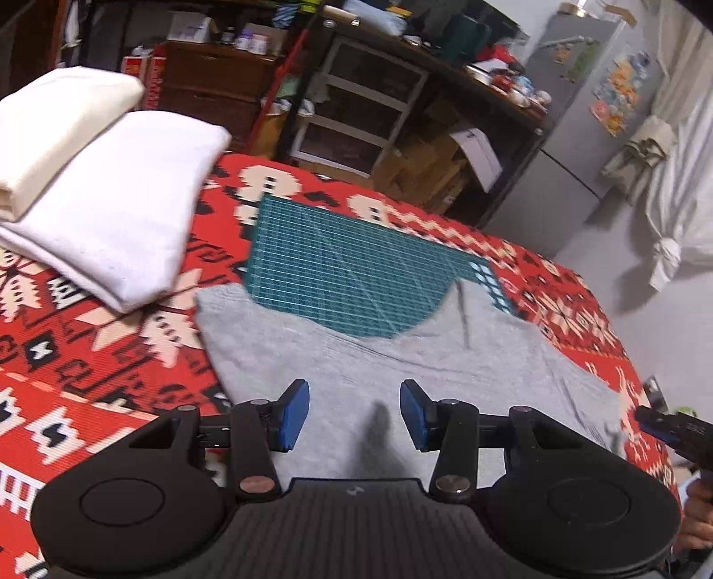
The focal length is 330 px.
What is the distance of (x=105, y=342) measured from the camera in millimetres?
163

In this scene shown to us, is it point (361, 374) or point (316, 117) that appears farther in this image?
point (316, 117)

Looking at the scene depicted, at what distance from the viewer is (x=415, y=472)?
0.557 feet

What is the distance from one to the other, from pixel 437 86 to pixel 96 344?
5.331 feet

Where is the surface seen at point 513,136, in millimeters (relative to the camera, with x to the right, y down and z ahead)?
(688, -769, 1188)

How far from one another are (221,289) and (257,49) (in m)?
1.35

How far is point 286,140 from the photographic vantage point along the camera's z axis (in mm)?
1179

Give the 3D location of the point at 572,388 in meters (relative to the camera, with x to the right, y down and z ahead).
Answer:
(0.244, 0.087, 0.311)

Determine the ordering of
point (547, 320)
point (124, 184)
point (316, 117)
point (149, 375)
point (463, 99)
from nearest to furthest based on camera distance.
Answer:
point (149, 375) → point (124, 184) → point (547, 320) → point (463, 99) → point (316, 117)

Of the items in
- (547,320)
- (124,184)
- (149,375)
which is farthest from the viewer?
(547,320)

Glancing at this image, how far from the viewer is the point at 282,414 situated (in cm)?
10.1

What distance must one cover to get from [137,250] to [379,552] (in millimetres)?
214

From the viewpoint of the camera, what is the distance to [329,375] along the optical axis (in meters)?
0.19

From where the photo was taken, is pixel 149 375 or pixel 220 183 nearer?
pixel 149 375

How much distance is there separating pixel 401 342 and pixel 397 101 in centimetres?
151.1

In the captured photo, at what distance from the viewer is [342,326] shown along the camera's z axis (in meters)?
0.25

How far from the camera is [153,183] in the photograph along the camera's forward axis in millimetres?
220

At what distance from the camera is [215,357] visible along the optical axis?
0.18 metres

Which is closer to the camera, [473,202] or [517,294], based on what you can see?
[517,294]

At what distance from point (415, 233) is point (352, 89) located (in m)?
1.30

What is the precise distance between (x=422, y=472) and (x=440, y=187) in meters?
1.39

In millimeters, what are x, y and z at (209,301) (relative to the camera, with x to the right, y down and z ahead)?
(-89, -6, 186)

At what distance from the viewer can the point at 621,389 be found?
387mm
